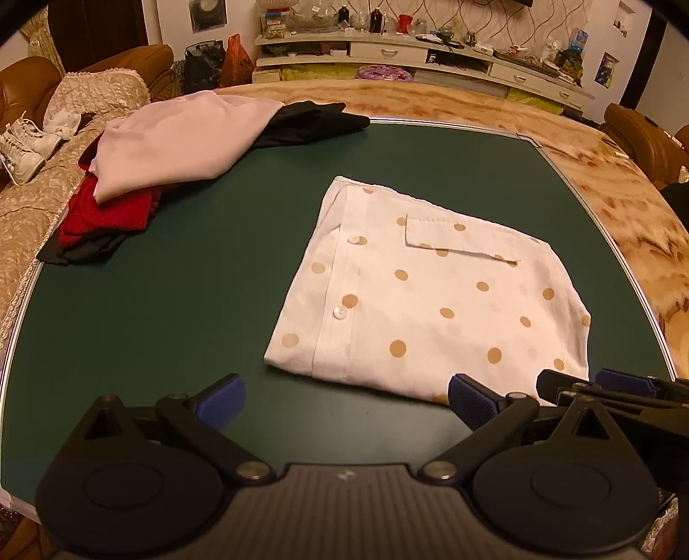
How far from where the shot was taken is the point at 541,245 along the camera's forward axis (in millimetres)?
317

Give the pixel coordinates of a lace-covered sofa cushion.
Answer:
[99, 97]

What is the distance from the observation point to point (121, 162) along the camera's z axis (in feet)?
0.996

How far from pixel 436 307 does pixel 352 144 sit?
0.304 m

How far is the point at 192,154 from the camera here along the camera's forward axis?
0.352m

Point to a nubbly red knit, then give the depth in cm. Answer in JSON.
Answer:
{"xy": [108, 213], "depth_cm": 30.3}

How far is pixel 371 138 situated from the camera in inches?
17.90

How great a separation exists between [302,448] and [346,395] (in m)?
0.054

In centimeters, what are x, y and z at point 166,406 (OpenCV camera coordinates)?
(-5.3, 3.2, 8.1)

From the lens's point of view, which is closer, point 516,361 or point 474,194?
point 516,361

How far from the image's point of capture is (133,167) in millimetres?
308

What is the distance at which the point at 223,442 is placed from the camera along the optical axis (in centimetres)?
7.0

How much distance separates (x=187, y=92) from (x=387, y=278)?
6.879 feet

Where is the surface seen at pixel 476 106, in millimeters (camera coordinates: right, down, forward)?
(319, -464, 629)

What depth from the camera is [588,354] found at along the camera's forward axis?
0.881 feet

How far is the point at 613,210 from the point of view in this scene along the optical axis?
17.57 inches

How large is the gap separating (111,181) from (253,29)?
1921 millimetres

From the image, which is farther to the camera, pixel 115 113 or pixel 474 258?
pixel 115 113

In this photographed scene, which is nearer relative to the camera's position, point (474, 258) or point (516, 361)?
point (516, 361)

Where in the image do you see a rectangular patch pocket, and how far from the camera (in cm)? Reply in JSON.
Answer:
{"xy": [461, 239], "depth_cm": 31.3}

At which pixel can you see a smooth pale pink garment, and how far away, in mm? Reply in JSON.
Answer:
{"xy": [181, 147], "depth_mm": 346}
